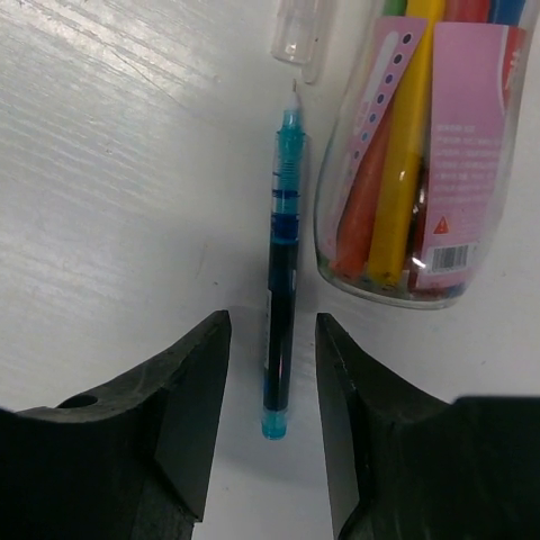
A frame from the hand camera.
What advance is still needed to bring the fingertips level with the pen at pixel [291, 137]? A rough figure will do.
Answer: About 3 cm.
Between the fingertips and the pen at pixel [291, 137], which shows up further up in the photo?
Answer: The pen at pixel [291, 137].
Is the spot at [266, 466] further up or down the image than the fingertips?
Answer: Down.
